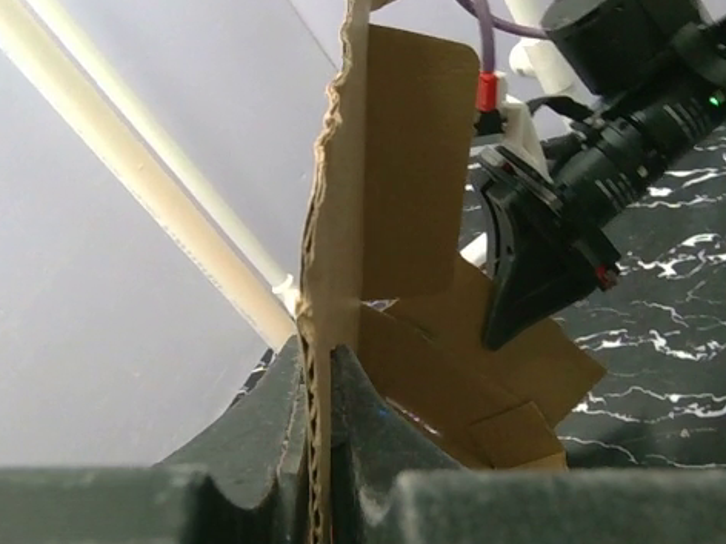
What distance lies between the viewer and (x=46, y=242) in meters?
0.701

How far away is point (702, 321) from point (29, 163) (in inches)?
26.05

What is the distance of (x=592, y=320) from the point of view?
1.963 ft

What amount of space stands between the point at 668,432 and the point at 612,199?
0.190m

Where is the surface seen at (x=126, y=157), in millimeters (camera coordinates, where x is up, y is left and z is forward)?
(70, 145, 402)

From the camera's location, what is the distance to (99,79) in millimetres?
735

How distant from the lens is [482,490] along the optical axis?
0.033 metres

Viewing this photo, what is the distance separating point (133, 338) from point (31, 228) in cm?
16.8

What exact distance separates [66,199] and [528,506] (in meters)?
0.768

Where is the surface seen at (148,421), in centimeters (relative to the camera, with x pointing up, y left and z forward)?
(-17.6, 25.3, 76.9)

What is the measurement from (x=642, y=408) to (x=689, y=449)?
0.161 feet

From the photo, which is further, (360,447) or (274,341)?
(274,341)

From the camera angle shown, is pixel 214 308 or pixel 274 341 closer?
pixel 274 341

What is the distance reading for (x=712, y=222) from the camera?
23.74 inches

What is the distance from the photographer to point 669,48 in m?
0.373

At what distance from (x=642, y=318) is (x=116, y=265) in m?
0.553

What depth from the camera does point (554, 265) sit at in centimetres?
42.4

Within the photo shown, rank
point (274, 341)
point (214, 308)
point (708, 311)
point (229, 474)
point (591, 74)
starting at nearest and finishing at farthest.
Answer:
point (229, 474)
point (591, 74)
point (274, 341)
point (708, 311)
point (214, 308)

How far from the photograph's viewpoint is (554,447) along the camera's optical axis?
48.5 centimetres

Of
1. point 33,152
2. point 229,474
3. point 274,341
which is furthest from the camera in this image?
point 33,152

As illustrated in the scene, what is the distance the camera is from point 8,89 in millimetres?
679

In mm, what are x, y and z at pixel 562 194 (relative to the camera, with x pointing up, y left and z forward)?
(45, -114, 390)
